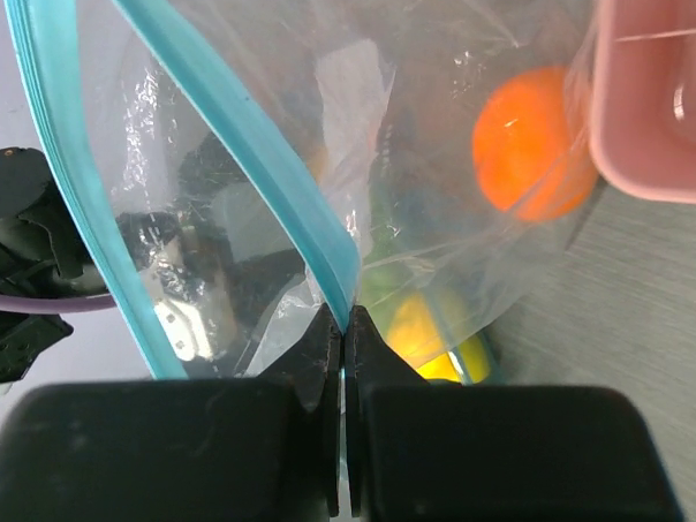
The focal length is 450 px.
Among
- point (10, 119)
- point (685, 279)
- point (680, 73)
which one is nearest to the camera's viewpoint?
point (680, 73)

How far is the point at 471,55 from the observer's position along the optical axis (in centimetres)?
29.7

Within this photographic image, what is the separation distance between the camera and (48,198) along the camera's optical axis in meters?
0.259

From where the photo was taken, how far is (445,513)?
3.0 centimetres

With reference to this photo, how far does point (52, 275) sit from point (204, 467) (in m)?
0.337

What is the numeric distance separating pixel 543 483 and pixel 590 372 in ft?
1.117

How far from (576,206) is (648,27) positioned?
11.5 cm

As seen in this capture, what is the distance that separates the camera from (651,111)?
226mm

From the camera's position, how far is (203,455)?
32 millimetres

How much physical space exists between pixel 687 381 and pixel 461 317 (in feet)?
0.492

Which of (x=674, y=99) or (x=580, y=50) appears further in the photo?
(x=580, y=50)

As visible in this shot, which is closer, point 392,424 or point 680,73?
point 392,424

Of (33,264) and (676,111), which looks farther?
(33,264)

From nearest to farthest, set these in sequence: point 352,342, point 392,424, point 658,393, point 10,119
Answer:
point 392,424
point 352,342
point 658,393
point 10,119

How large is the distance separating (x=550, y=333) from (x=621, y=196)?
11.5cm

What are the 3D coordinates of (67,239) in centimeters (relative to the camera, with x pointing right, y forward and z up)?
(-17.6, 28.2, 1.4)

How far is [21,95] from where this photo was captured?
1.990 feet

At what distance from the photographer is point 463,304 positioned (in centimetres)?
35.3

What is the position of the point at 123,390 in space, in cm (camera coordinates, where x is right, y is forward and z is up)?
(-1.8, 3.5, -1.0)

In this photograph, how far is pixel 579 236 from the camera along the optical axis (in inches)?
11.67

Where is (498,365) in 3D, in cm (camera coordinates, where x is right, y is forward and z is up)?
(12.7, 37.8, -8.8)

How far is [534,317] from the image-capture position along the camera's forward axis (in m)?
0.342
